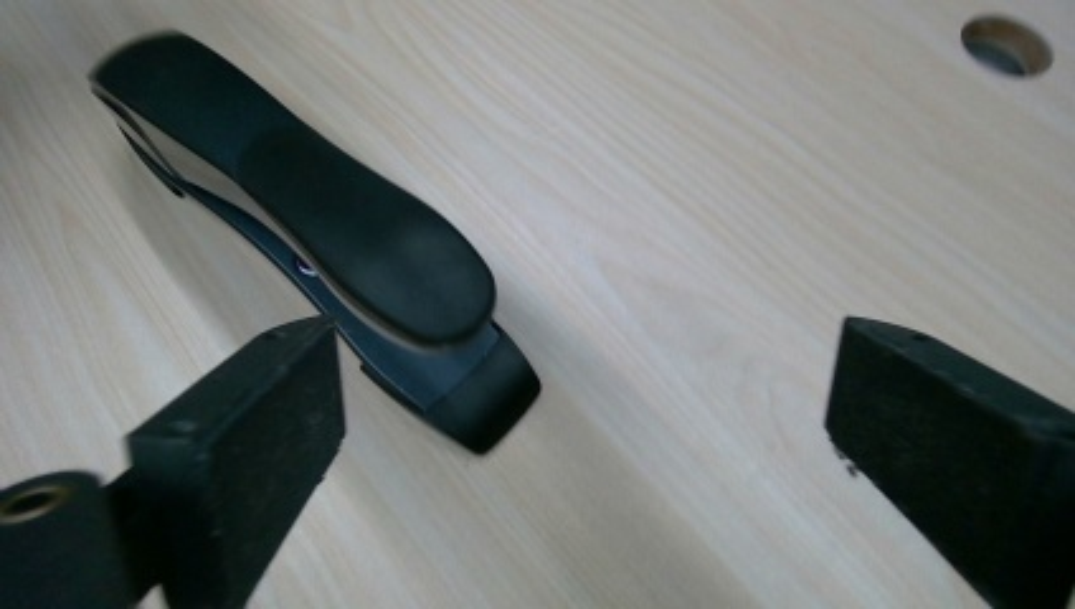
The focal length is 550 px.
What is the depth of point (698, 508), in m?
0.212
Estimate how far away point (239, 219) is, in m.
0.238
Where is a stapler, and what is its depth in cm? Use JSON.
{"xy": [328, 229], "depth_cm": 14.8}
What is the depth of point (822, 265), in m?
0.255
